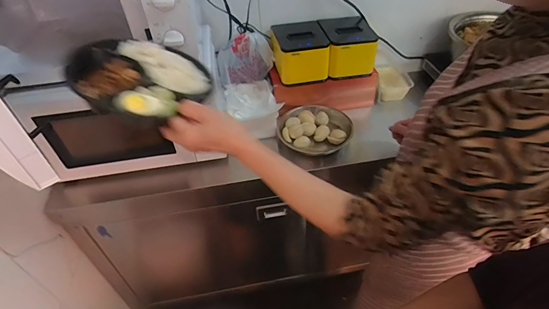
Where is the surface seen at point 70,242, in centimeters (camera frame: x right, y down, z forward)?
(-57.0, 24.7, 97.1)

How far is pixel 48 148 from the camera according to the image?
822 mm

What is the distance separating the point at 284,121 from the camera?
1012mm

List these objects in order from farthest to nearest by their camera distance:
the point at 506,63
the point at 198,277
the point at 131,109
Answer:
the point at 198,277, the point at 131,109, the point at 506,63

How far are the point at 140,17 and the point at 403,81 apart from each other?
894mm

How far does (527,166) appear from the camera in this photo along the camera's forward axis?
0.315 meters

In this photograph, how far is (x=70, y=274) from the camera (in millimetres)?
956

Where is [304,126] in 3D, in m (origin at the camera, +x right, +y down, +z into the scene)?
(0.087, -0.082, 0.976)

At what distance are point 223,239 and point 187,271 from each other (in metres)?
0.195

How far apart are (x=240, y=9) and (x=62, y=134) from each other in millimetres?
621

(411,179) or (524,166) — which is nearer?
(524,166)

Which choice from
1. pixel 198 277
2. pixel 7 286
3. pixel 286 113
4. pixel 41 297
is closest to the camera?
pixel 7 286

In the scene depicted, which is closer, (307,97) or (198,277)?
(307,97)

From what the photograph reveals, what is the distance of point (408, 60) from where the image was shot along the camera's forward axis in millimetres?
1194

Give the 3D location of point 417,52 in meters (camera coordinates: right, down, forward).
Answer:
(0.544, -0.388, 1.263)

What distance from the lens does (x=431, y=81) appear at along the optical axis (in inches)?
46.40

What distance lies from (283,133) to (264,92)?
16.7 centimetres

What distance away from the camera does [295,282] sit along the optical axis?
1.493m

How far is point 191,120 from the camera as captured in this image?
1.530 ft

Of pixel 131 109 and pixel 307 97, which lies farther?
pixel 307 97

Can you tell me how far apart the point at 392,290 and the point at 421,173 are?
44.4 centimetres

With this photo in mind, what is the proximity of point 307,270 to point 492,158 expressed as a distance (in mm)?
1255

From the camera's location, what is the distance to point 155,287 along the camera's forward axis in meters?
1.392
